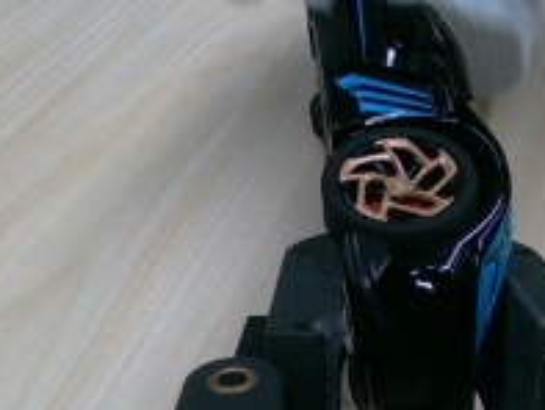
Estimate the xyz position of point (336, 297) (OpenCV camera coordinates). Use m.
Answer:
(0.009, 0.013, 0.082)

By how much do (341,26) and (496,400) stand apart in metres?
0.07

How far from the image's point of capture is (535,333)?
7.1cm

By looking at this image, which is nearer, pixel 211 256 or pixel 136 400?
pixel 136 400

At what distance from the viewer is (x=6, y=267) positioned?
167 mm

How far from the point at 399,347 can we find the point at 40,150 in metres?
0.15

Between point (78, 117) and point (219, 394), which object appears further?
point (78, 117)

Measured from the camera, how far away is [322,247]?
0.10 m

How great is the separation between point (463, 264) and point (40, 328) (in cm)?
11.3

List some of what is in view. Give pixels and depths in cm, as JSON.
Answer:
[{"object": "black toy car", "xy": [410, 189], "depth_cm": 8.5}]

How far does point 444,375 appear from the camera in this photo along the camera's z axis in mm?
81

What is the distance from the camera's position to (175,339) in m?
0.15

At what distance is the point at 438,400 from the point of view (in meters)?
0.08

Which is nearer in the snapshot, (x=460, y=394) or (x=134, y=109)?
(x=460, y=394)

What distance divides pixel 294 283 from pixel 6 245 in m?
0.12

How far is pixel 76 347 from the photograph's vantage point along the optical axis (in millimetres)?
148

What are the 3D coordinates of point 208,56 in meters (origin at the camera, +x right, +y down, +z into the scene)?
(-0.022, -0.052, 0.223)

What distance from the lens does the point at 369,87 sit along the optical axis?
0.10 m
